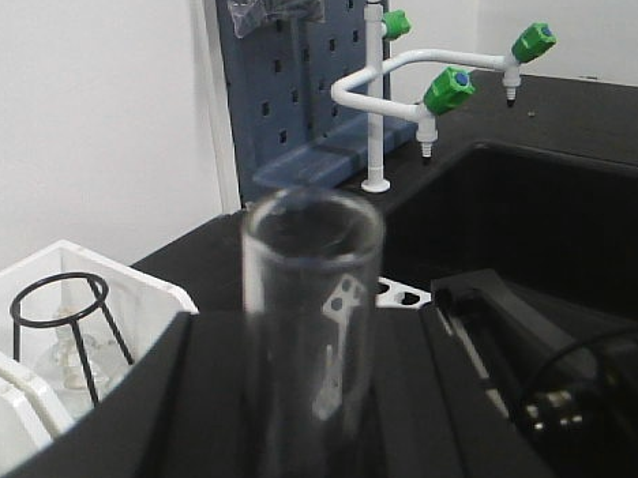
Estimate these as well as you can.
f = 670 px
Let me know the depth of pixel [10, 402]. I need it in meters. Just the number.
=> 0.494
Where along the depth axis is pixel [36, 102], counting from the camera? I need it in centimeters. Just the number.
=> 69.8
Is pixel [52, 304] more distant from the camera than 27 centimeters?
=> Yes.
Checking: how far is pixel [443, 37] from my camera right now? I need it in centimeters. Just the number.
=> 139.3
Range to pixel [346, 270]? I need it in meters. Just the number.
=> 0.090
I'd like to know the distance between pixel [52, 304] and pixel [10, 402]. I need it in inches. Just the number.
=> 5.4
